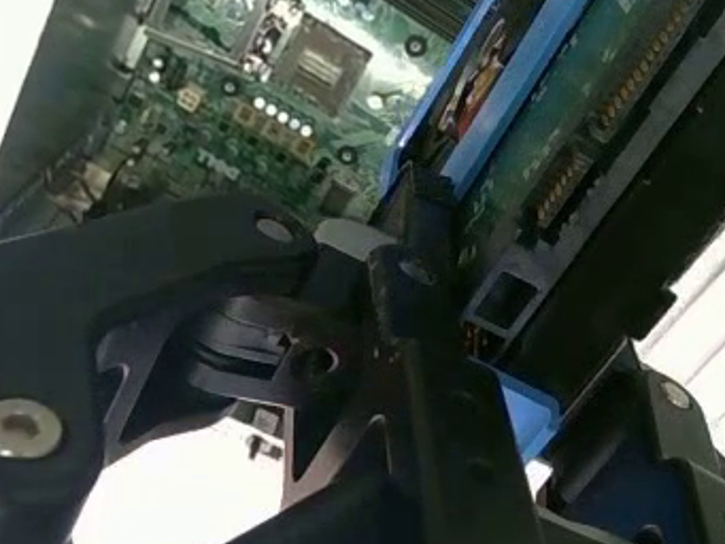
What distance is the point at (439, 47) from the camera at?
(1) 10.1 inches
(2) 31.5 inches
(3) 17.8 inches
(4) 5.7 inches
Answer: (3) 17.8 inches
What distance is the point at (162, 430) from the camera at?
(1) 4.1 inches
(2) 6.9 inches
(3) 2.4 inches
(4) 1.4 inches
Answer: (1) 4.1 inches
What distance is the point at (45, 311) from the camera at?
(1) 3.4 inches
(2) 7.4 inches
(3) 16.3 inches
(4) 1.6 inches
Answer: (1) 3.4 inches
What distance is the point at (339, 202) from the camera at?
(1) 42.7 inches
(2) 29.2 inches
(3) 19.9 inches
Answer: (3) 19.9 inches
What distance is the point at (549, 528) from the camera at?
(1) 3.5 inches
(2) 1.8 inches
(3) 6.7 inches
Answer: (1) 3.5 inches
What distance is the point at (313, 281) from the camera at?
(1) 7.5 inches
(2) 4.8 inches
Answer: (2) 4.8 inches
